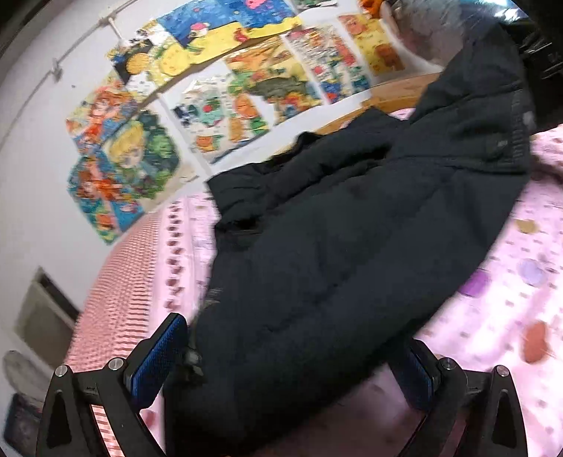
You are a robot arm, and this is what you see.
<question>How far from the camera would you say pixel (165, 272) is? (Unit: inches)</question>
<answer>12.2</answer>
<question>I'm trying to figure out if pixel (175, 196) or pixel (184, 340) is closer to the camera. Which?</question>
<answer>pixel (184, 340)</answer>
<question>Which one is closer to the lens, pixel (160, 338) or pixel (307, 134), in this image?</question>
<answer>pixel (160, 338)</answer>
<question>Taking depth into account, what's the distance between pixel (165, 272) and pixel (184, 340)? (Unit: inches)</question>
<answer>9.5</answer>
<question>Need depth of pixel (229, 98) from the camera. (Unit: inches)</question>
<answer>28.5</answer>
<question>Using depth, how far is pixel (239, 84) from pixel (307, 134)? (Unit: inches)</question>
<answer>17.9</answer>
